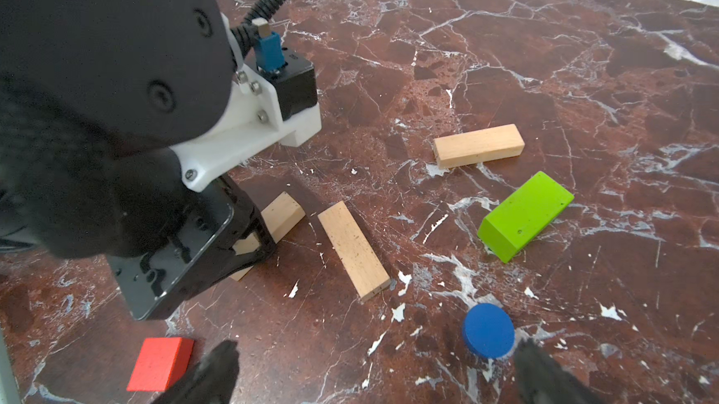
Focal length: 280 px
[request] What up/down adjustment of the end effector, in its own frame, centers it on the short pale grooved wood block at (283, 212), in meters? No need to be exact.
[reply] Down 0.03 m.
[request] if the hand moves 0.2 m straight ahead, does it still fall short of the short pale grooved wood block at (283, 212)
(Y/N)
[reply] N.
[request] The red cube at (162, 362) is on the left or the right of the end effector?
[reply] Left.
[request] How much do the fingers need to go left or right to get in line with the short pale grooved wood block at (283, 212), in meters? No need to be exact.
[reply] Left 0.07 m.
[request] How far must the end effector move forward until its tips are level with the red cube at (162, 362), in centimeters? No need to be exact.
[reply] 6 cm.
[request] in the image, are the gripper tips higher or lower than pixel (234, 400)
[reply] Higher.
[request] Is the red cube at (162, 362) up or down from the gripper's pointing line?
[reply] Down.
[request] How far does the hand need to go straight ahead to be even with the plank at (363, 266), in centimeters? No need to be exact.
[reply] 10 cm.
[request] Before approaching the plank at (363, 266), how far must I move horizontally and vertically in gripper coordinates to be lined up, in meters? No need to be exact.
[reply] Left 0.01 m, down 0.05 m.
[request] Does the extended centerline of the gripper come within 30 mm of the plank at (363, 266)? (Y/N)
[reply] N.
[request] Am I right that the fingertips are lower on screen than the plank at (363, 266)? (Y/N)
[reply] Y.
